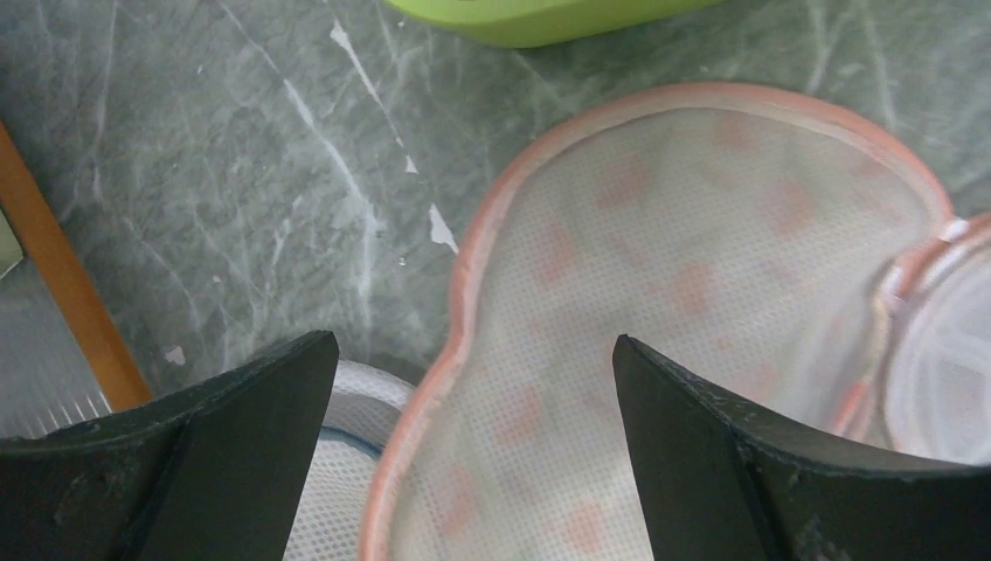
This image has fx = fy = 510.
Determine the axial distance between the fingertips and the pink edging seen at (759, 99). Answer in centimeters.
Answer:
12.4
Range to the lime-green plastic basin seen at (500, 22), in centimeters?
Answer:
18.0
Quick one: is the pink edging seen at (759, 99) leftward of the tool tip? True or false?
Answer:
false
